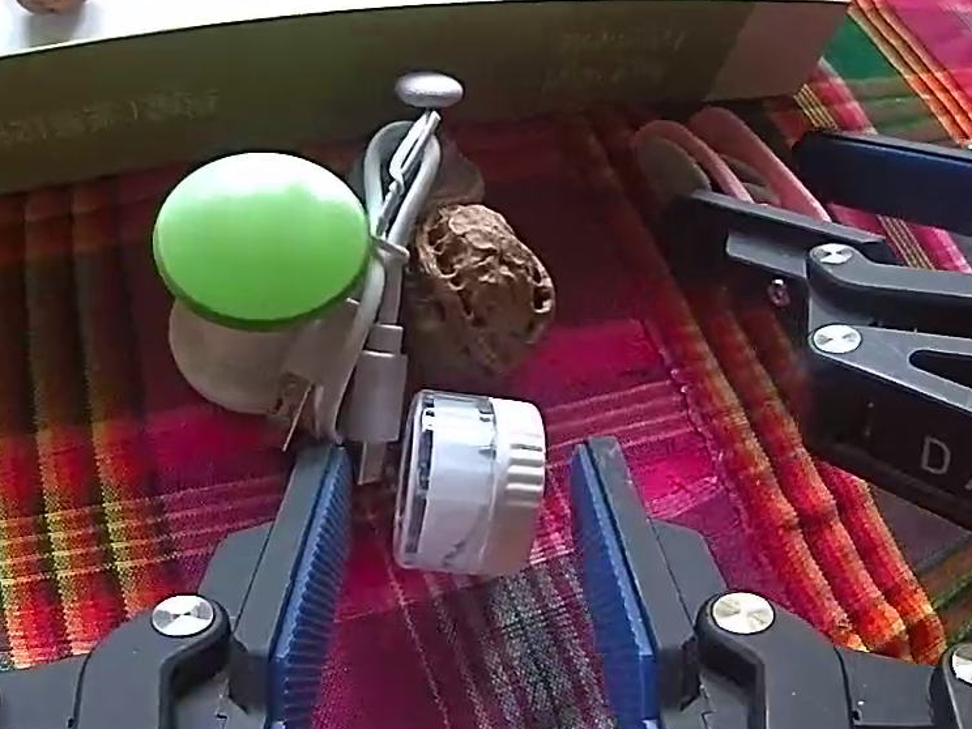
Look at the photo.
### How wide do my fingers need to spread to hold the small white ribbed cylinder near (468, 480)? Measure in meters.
~0.020 m.

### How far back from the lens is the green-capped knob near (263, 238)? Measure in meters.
~0.119 m.

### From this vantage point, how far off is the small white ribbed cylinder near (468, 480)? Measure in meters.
~0.105 m.

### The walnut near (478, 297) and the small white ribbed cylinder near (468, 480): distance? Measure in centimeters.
~3.1 cm.

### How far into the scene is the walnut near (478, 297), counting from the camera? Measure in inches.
~4.9 in.

